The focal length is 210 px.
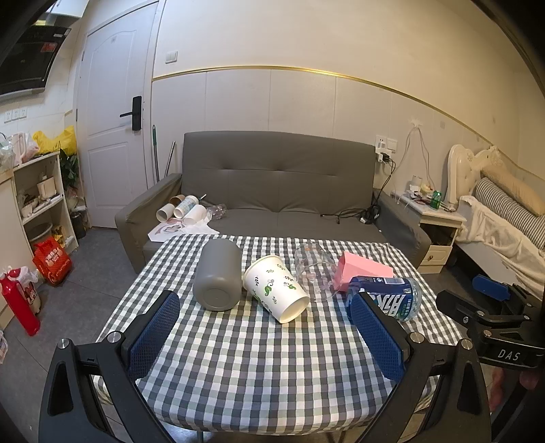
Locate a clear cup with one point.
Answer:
(312, 273)

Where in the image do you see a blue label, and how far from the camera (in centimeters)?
(385, 300), 24.1 centimeters

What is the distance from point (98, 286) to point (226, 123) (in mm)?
1258

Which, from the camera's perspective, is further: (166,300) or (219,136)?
(219,136)

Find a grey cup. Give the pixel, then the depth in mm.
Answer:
(217, 278), 265 mm

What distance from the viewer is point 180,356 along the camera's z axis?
0.694 ft

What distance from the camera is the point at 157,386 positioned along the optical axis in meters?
0.17

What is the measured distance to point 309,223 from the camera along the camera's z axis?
1061 mm

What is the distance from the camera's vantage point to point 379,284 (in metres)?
0.26

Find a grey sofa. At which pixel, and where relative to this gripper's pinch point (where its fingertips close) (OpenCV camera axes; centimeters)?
(272,191), offset (4.4, -27.4, 103.2)

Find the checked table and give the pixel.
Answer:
(259, 368)

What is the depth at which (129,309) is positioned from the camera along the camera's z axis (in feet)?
0.86

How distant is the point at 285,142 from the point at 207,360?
3.645 ft

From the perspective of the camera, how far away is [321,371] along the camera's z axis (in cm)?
20.6

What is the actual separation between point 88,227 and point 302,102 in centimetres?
209.4

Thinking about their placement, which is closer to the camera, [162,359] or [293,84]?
[162,359]

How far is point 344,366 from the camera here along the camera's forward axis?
210 millimetres

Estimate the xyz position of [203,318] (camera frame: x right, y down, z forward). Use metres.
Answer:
(-0.088, 0.121, 0.274)

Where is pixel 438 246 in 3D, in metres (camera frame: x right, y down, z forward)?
(1.142, 0.085, 1.031)

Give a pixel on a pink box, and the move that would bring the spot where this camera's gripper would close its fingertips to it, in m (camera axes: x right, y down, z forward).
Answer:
(362, 271), offset (0.157, 0.025, 0.176)

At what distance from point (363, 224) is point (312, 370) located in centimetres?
103.2

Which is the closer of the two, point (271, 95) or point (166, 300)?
point (166, 300)

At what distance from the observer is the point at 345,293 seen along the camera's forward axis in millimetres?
326
